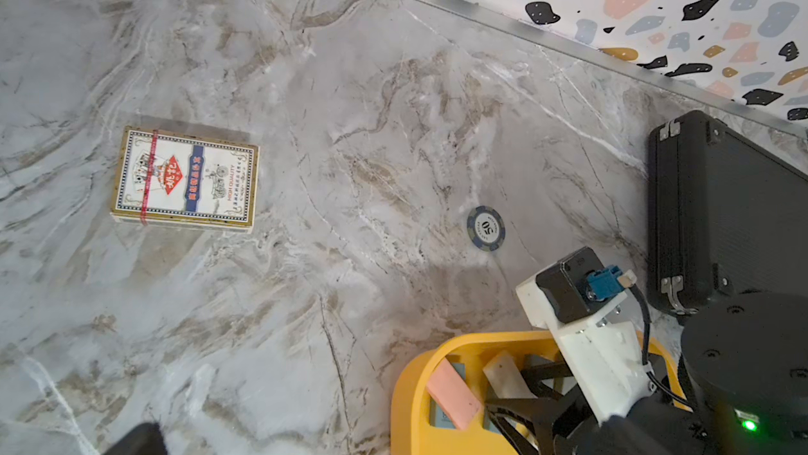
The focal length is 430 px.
fingertip plane to the round chip - 280 mm
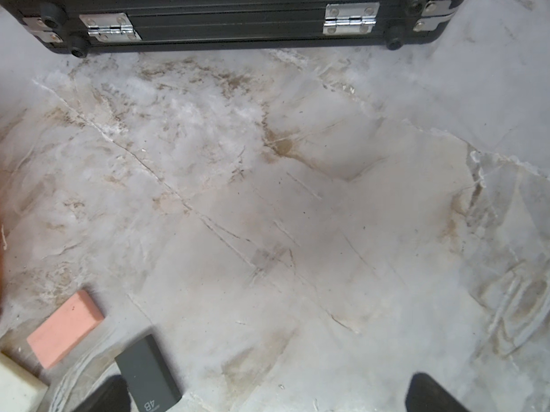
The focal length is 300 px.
fingertip plane to the pink eraser at [78, 316] - 89 mm
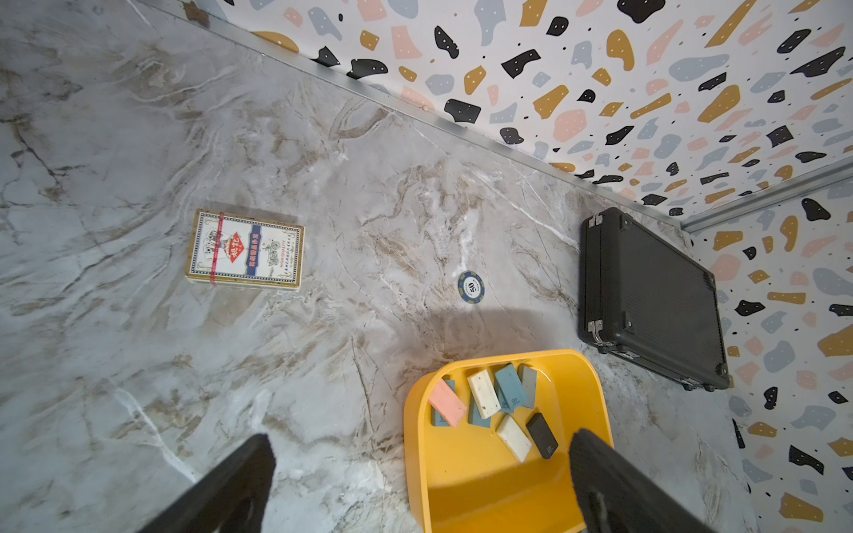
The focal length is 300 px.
fingertip plane to the dark eraser at [537, 426] - 189 mm
